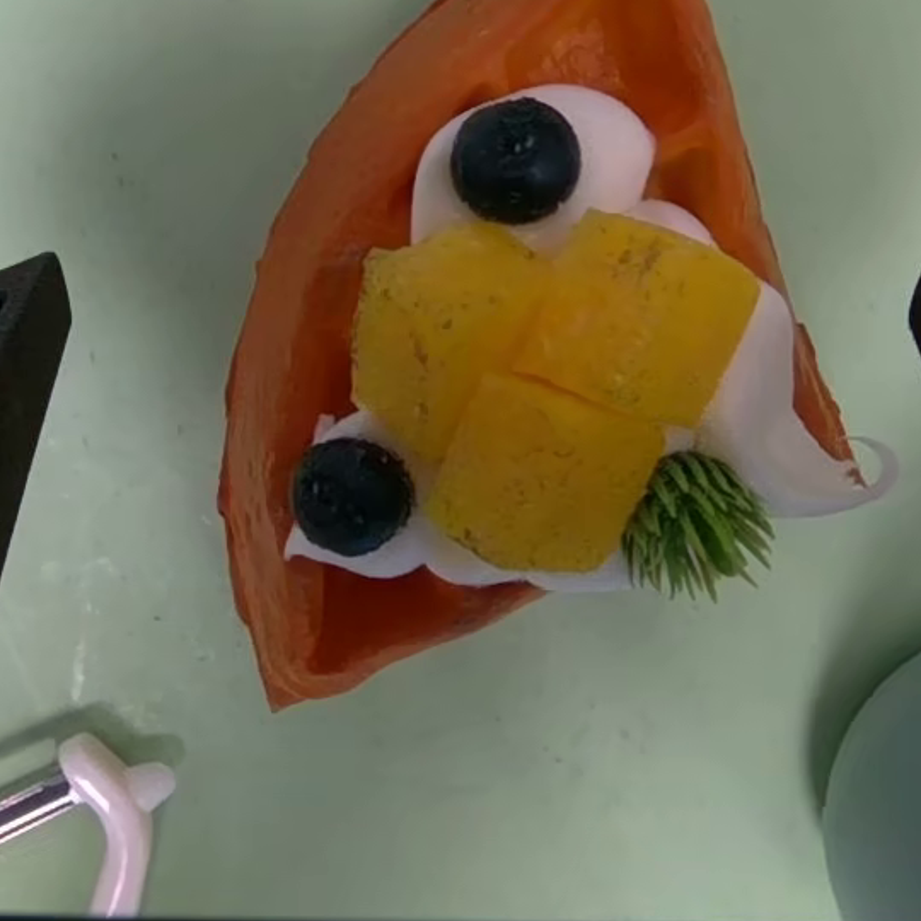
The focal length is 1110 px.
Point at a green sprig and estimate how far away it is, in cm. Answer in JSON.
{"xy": [696, 536], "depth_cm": 11.4}
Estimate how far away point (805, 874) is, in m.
0.184
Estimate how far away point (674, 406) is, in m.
0.110
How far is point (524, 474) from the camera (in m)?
0.108
